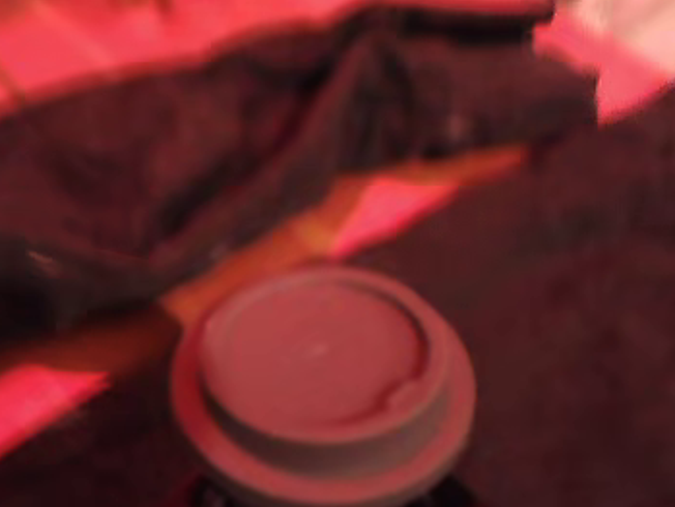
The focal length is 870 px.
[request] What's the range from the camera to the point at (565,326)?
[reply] It's 25.8 cm away.
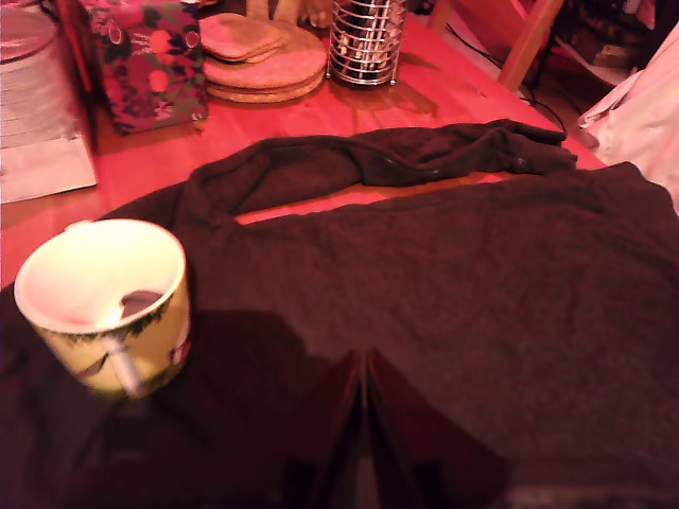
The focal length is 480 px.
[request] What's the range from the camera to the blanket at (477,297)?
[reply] It's 37.3 cm away.
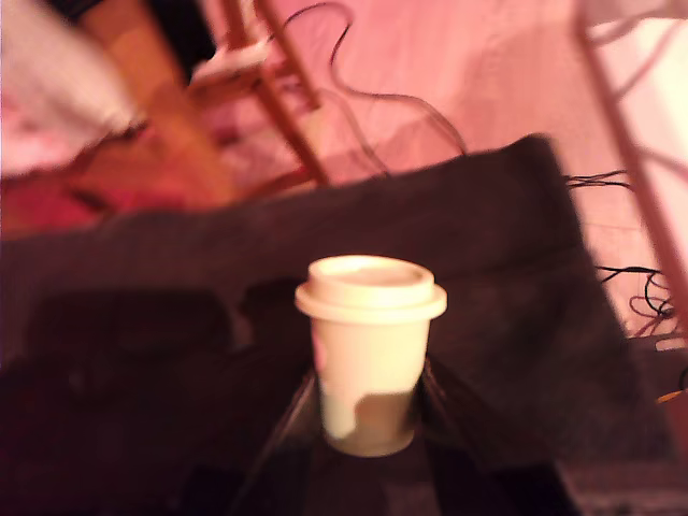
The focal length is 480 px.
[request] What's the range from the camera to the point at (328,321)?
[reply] It's 9.9 cm away.
